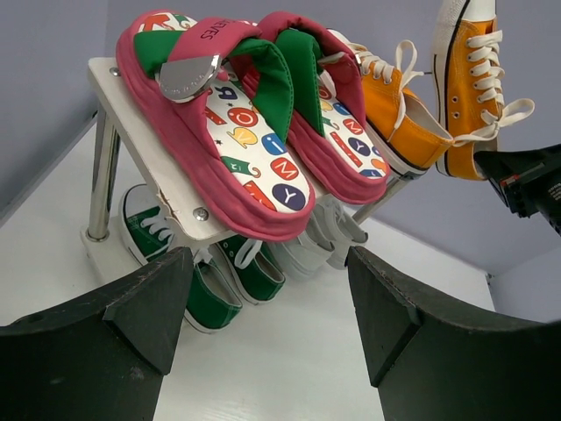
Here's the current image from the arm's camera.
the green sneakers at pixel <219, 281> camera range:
19.2 inches
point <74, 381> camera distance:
2.6 inches
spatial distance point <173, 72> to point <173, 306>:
7.0 inches
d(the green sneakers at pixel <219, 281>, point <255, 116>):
10.8 inches
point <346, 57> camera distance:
12.9 inches
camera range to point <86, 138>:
25.6 inches
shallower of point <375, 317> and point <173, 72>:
point <375, 317>
